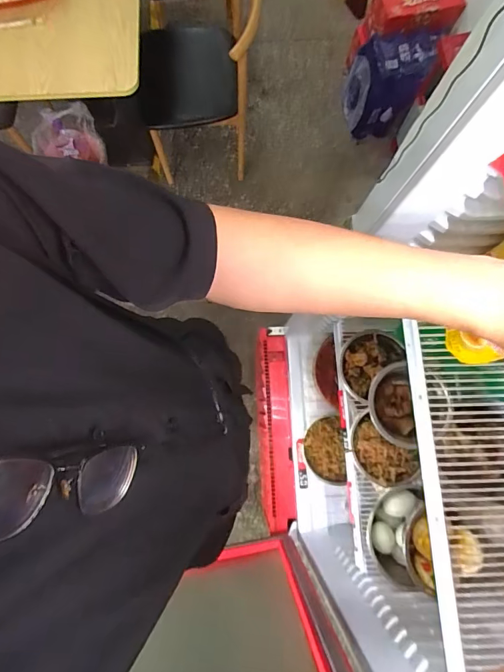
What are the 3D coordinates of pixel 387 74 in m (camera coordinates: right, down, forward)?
(0.482, -0.935, 1.393)

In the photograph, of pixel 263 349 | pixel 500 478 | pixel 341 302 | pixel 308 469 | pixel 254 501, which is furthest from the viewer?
pixel 254 501

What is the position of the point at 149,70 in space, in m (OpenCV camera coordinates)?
(-0.371, -0.957, 1.355)

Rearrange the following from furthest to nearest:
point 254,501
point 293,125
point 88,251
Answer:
point 293,125
point 254,501
point 88,251

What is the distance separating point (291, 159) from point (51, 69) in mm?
1088

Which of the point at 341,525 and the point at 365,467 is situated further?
the point at 341,525

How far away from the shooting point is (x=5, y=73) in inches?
33.92

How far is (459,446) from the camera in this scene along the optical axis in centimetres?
78.3

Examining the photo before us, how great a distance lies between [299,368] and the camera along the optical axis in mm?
1160

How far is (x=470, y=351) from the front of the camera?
1.655ft

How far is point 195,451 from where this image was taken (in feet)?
1.351

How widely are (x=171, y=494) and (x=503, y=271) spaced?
0.311m

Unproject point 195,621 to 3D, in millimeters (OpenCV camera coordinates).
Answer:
(-121, 591, 896)

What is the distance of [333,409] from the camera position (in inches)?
44.44

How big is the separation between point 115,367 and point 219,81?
4.746ft

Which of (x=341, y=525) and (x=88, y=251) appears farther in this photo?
(x=341, y=525)

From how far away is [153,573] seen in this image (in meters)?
0.315

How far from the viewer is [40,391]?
25.8 centimetres

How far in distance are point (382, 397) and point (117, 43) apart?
1020mm

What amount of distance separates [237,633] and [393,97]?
166.3 cm

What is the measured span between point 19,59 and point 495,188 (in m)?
1.032

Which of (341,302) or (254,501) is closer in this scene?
(341,302)

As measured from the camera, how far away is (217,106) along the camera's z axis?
4.933 ft
